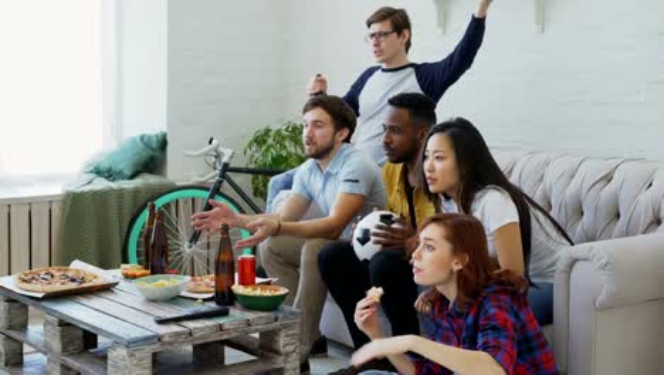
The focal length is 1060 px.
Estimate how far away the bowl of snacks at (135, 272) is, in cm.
359.8
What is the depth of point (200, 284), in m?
3.39
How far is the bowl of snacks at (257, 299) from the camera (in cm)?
317.4
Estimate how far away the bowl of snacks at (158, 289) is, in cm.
326.4
